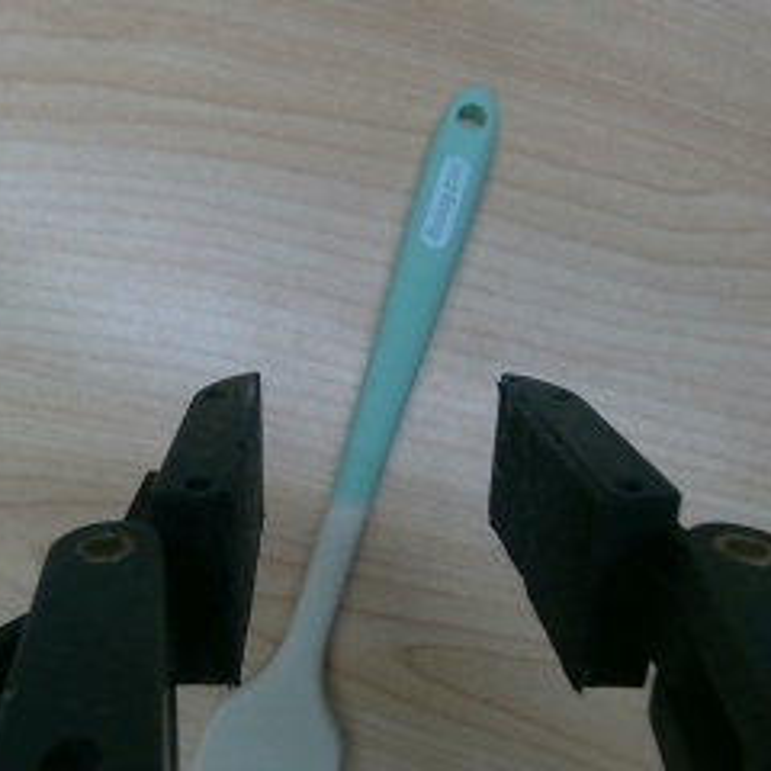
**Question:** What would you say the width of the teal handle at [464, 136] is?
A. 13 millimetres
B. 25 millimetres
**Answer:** A. 13 millimetres

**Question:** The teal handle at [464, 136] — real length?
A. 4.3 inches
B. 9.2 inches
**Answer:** A. 4.3 inches

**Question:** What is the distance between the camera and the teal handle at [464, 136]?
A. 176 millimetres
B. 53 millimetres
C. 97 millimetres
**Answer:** A. 176 millimetres

